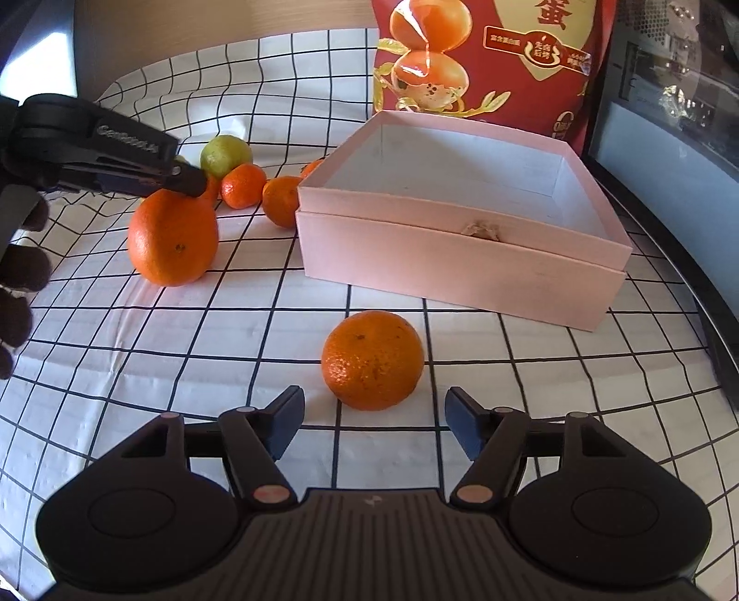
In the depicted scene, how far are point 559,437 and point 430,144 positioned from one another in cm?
31.7

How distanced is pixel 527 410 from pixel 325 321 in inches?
4.92

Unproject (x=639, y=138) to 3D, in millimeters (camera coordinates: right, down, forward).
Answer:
(277, -179, 244)

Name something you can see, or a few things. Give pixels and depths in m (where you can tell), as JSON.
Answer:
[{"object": "pink box", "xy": [462, 259], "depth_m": 0.188}, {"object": "mandarin", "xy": [372, 359], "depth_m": 0.139}, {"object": "dark cabinet", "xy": [670, 116]}]

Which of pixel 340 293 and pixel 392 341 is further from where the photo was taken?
pixel 340 293

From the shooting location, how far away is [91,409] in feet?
0.50

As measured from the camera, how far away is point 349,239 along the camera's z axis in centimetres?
19.8

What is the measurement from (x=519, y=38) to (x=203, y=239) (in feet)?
1.11

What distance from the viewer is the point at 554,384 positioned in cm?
17.1

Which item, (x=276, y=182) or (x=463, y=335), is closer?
(x=463, y=335)

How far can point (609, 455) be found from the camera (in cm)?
6.4

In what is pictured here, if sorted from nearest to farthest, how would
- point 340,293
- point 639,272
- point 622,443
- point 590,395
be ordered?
1. point 622,443
2. point 590,395
3. point 340,293
4. point 639,272

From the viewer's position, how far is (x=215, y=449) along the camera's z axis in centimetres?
8.0

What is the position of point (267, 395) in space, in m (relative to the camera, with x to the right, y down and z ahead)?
(-0.054, 0.044, 0.168)

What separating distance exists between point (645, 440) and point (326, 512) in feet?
0.62

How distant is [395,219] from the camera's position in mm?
182

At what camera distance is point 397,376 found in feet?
0.46

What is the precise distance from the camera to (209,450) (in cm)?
7.9
